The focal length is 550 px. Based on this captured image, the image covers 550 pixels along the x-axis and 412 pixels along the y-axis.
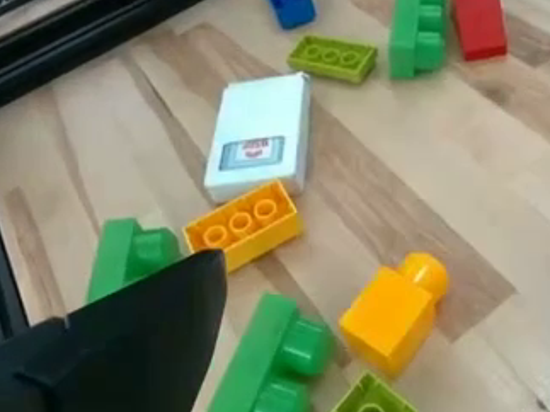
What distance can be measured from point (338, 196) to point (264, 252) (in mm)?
58

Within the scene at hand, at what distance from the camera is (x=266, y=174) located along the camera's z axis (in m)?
0.36

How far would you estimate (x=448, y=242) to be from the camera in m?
0.31

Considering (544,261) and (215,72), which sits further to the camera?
(215,72)

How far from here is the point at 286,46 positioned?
46.4 cm

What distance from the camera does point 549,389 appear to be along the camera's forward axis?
247 mm

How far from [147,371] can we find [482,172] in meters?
0.29

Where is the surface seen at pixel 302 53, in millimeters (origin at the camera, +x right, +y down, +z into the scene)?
(22, -120, 438)

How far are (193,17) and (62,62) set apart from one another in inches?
4.71

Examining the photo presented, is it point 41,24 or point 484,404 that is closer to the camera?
point 484,404

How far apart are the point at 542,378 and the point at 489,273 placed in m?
0.06

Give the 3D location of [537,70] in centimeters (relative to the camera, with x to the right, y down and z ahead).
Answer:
(18.6, -9.6, 36.6)

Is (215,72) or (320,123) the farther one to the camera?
(215,72)

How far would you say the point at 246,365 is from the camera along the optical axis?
270mm

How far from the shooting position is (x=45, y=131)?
485 mm

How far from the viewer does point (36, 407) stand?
6.4cm

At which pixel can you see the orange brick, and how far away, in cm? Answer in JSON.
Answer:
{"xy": [392, 305], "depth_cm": 26.4}

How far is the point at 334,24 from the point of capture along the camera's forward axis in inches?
18.24
